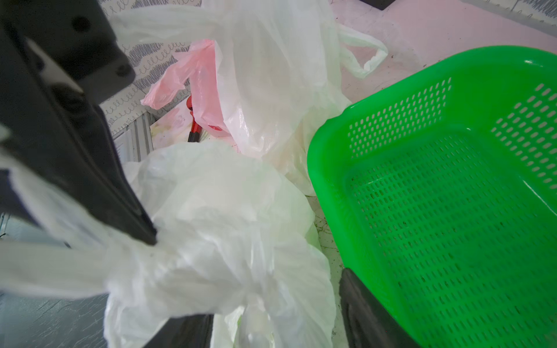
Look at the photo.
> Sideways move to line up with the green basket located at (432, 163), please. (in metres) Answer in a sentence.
Lining my fingers up with the green basket located at (432, 163) takes a sideways move of 0.219 m right.
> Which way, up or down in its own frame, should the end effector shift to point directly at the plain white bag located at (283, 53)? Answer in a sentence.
To aim directly at the plain white bag located at (283, 53), the end effector must shift, in its own frame, up.
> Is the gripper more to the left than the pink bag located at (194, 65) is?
Nope
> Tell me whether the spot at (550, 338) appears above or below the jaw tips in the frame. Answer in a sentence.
The spot at (550, 338) appears below the jaw tips in the frame.
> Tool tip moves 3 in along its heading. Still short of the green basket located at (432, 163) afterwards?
Yep
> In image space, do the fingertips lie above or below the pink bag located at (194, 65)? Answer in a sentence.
In the picture, the fingertips are below the pink bag located at (194, 65).
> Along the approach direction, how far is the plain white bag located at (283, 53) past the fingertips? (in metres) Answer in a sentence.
The axial distance from the jaws to the plain white bag located at (283, 53) is 0.143 m.
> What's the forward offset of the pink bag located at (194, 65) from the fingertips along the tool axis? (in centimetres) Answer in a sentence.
The fingertips would come level with the pink bag located at (194, 65) after a forward move of 26.2 cm.
